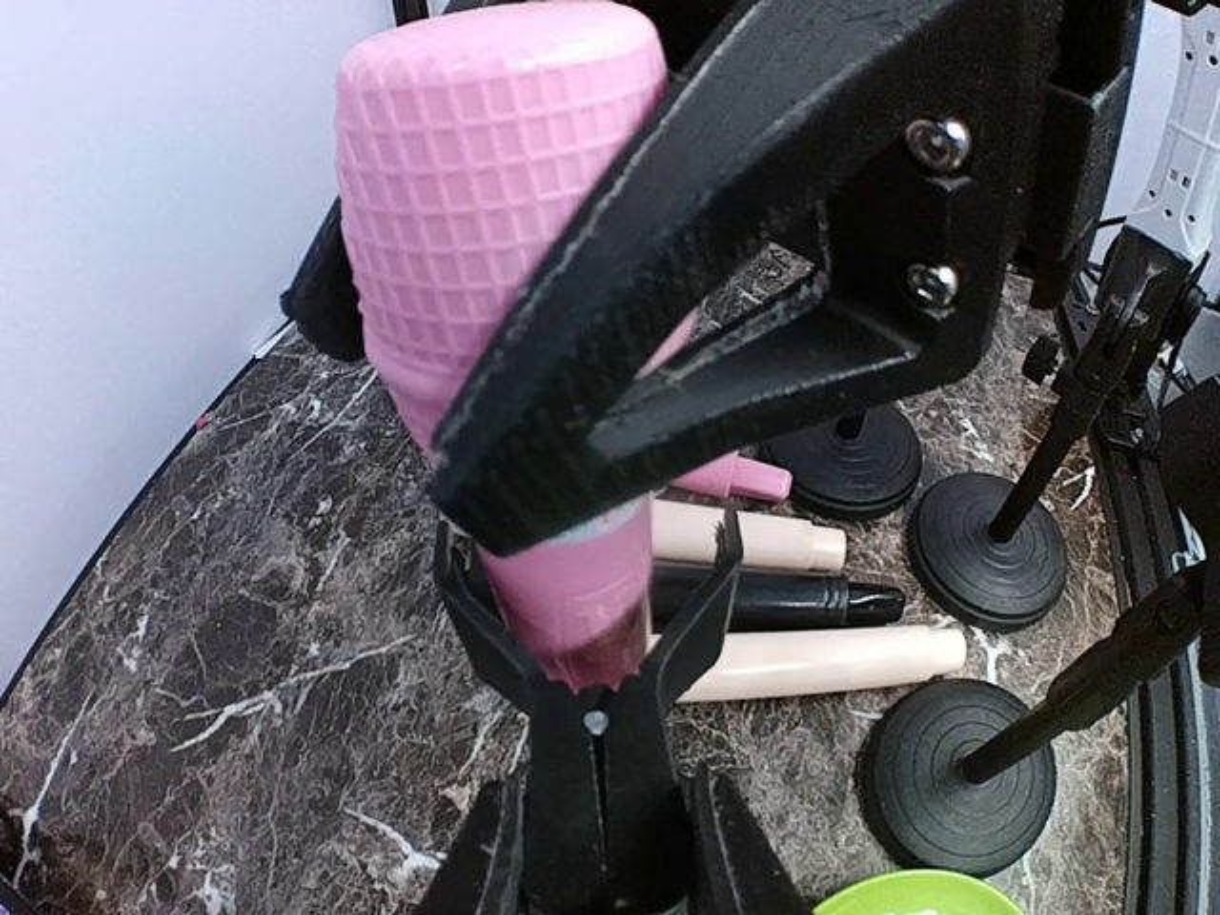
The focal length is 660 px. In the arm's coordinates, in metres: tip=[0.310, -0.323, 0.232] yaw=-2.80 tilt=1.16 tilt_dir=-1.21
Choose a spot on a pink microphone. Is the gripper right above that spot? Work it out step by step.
Pink microphone: at (485, 119)
Going straight down, the gripper lands at: (610, 806)
Gap right in the picture ≈ -0.006 m
Gap up in the picture ≈ 0.033 m
Picture right, in the arm's axes = (cos(yaw), sin(yaw)) = (cos(-2.80), sin(-2.80)) = (-0.942, -0.335)
Picture up, in the arm's axes = (-sin(yaw), cos(yaw)) = (0.335, -0.942)
Move = gap right × picture right + gap up × picture up = -0.006 × (-0.942, -0.335) + 0.033 × (0.335, -0.942) = (0.017, -0.029) m
Goal = tip + move = (0.310, -0.323) + (0.017, -0.029) = (0.327, -0.352) m
Length of the move = √(0.017² + (-0.029)²) = 0.034 m
Lined up (within 0.02 m)? 0.034 ≥ 0.02, so no
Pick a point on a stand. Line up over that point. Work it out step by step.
Stand: at (853, 466)
Going straight down, the gripper lands at: (610, 806)
Gap right in the picture ≈ 0.148 m
Gap up in the picture ≈ 0.240 m
Picture right, in the arm's axes = (cos(yaw), sin(yaw)) = (cos(-2.80), sin(-2.80)) = (-0.942, -0.335)
Picture up, in the arm's axes = (-sin(yaw), cos(yaw)) = (0.335, -0.942)
Move = gap right × picture right + gap up × picture up = 0.148 × (-0.942, -0.335) + 0.240 × (0.335, -0.942) = (-0.059, -0.276) m
Goal = tip + move = (0.310, -0.323) + (-0.059, -0.276) = (0.251, -0.599) m
Length of the move = √((-0.059)² + (-0.276)²) = 0.282 m
Already lined up (within 0.02 m)? 0.282 ≥ 0.02, so no
